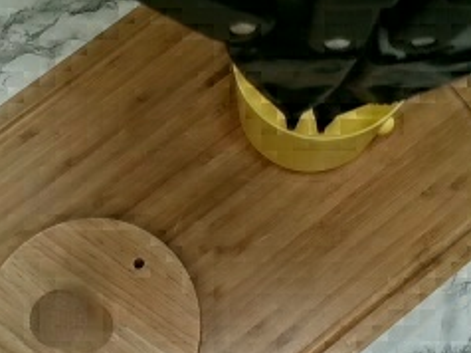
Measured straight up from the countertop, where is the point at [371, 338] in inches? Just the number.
0.6

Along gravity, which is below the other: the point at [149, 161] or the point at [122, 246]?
point at [149, 161]

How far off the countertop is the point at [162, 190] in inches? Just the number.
0.6

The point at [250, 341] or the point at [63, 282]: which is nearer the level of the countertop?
point at [250, 341]

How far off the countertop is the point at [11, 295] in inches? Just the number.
1.6

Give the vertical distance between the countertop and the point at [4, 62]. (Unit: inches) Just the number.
0.0

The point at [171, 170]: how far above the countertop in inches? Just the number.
0.6

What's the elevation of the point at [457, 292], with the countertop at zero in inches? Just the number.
0.0

